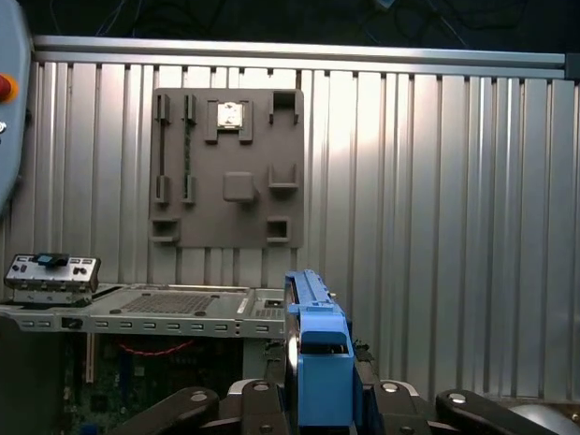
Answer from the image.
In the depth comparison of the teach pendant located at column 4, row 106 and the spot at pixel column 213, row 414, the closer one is the spot at pixel column 213, row 414.
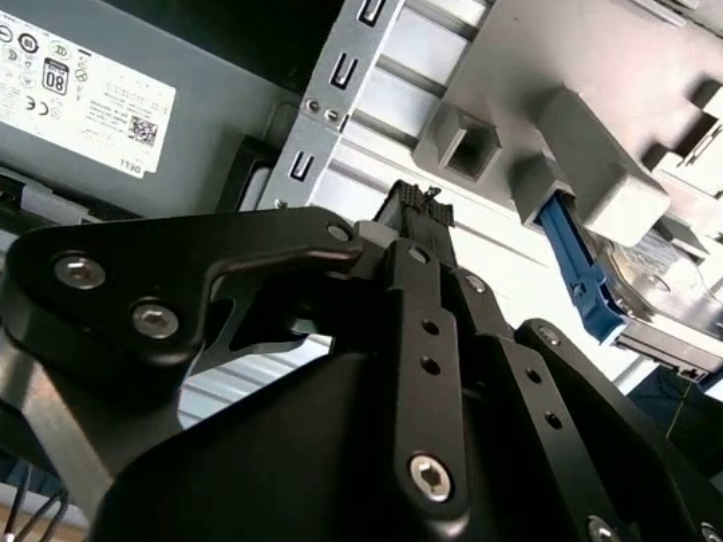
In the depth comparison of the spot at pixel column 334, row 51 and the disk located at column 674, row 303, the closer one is the spot at pixel column 334, row 51.
